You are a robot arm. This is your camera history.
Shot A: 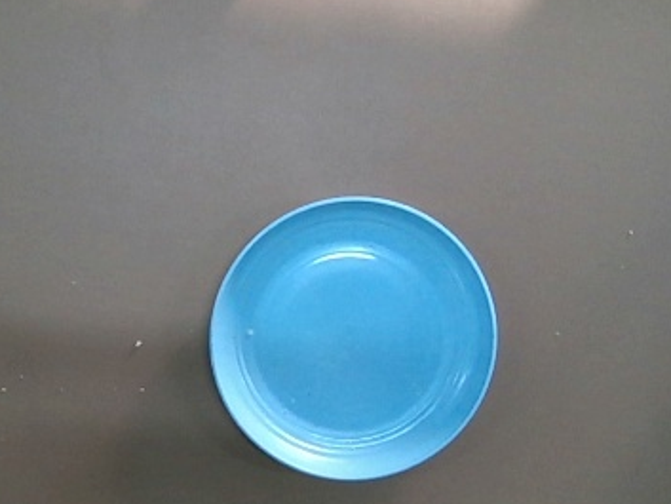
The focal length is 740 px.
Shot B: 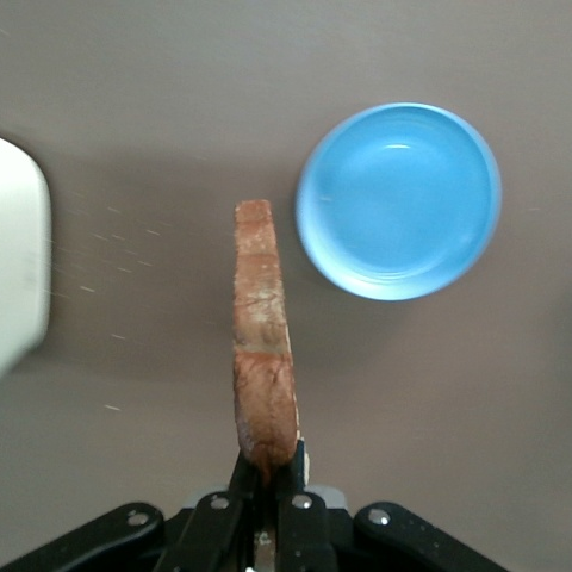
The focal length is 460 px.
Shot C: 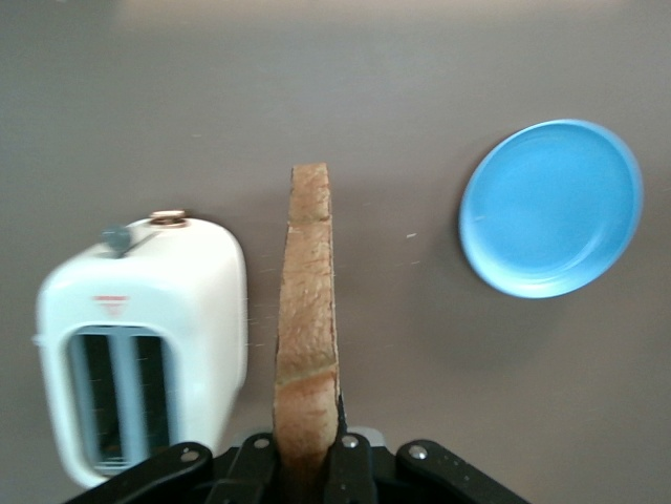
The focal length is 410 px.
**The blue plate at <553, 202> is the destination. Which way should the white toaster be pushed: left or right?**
Right

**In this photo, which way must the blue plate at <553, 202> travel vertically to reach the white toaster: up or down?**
Down

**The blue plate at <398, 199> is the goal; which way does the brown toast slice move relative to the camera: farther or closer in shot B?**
Farther

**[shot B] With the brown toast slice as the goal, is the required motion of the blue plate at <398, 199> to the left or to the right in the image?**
Left

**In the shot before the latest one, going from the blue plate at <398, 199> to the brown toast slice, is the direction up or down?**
Down

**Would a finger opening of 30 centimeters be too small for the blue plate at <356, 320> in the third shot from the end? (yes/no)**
No

